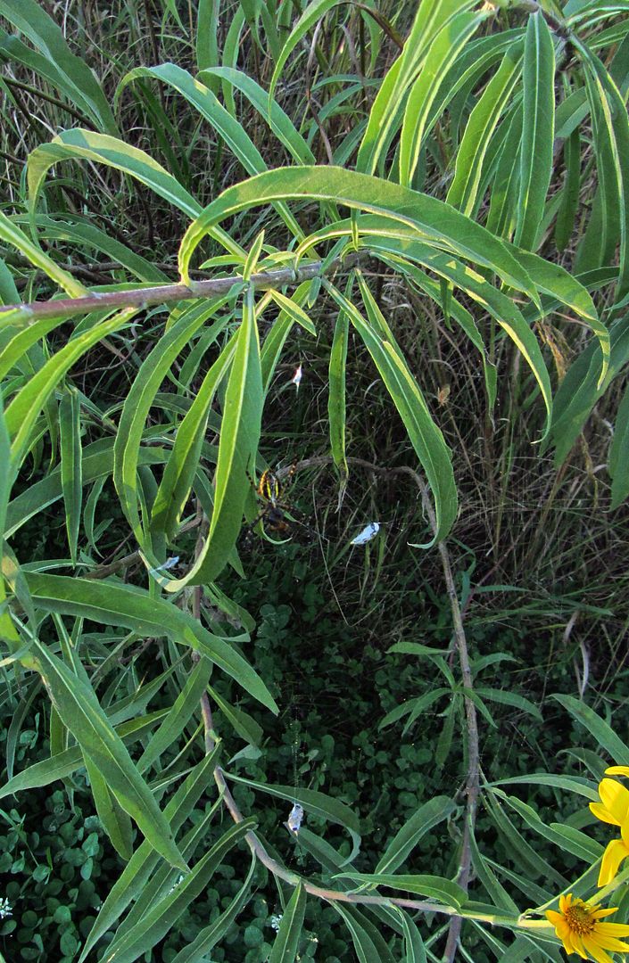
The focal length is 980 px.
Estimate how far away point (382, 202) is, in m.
0.41
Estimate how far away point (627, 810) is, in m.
0.48
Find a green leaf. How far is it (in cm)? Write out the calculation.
Pixel: (361, 199)
Edges: (219, 195), (526, 274)
Size in pixels = sqrt((526 - 219)^2 + (274 - 195)^2) = 317 px
True size ≈ 13.3 cm
Depth = focal length * true size / size in pixels = 980 * 13.3 / 317 = 41.1 cm
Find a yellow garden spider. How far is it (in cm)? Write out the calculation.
Pixel: (274, 504)
Edges: (270, 531), (275, 473)
Size in pixels = sqrt((275 - 270)^2 + (531 - 473)^2) = 58 px
True size ≈ 4.2 cm
Depth = focal length * true size / size in pixels = 980 * 4.2 / 58 = 71.0 cm
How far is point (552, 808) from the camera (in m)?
0.96
